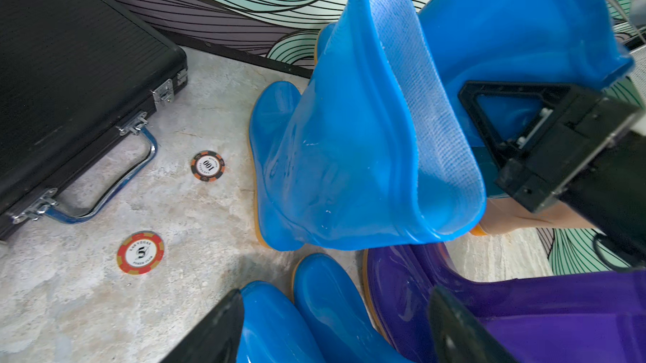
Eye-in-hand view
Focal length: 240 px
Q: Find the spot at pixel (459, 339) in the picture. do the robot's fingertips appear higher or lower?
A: The robot's fingertips are higher in the picture.
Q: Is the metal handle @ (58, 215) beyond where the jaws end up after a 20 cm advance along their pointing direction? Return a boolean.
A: False
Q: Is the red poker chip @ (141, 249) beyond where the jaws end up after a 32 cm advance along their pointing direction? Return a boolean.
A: False
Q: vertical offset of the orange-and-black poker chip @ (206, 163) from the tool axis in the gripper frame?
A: The TCP, moving up or down in the gripper's frame to center on the orange-and-black poker chip @ (206, 163), needs to go 6.4 cm down.
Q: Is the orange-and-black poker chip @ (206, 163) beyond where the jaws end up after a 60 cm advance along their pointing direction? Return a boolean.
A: False
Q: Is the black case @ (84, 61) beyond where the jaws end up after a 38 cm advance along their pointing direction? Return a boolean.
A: False
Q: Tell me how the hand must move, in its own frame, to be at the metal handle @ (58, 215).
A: In the tool frame, the offset from the fingertips to the metal handle @ (58, 215) is 26.0 cm left, 5.7 cm down and 11.6 cm forward.
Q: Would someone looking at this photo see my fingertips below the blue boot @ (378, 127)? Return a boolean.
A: True.
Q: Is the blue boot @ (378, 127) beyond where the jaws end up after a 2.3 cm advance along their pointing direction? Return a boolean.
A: True
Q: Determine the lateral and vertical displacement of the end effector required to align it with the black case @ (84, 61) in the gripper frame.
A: In the end effector's frame, pointing the fingers straight at the black case @ (84, 61) calls for a shift of 25.9 cm left and 5.9 cm up.
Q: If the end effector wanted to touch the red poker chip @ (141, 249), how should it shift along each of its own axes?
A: Using the gripper's own axes, the move from the fingertips to the red poker chip @ (141, 249) is 21.0 cm left, 11.1 cm down and 12.8 cm forward.
